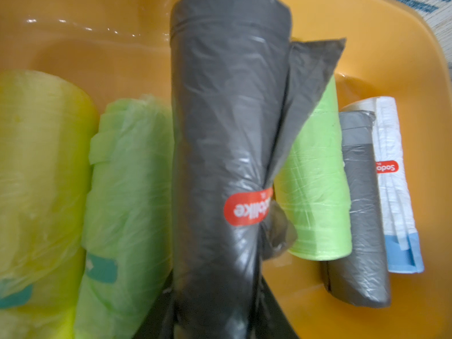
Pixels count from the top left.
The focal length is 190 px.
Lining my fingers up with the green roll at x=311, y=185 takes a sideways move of 6.3 cm to the right.
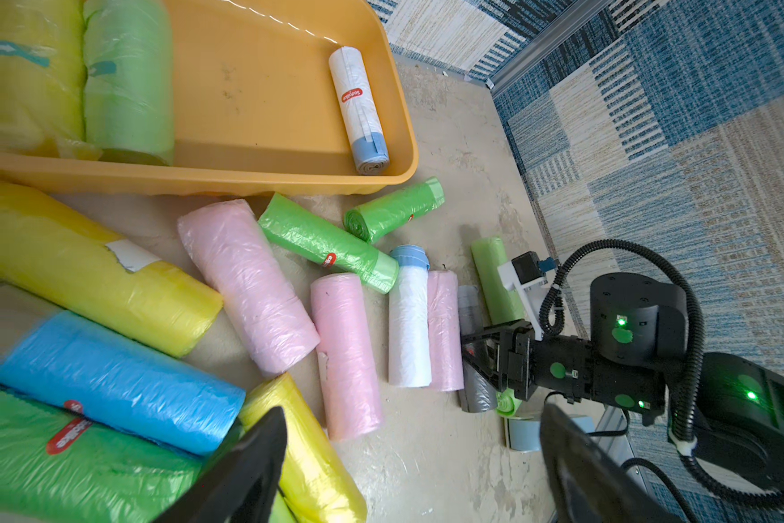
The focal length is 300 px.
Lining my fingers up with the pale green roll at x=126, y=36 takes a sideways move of 20.9 cm to the left.
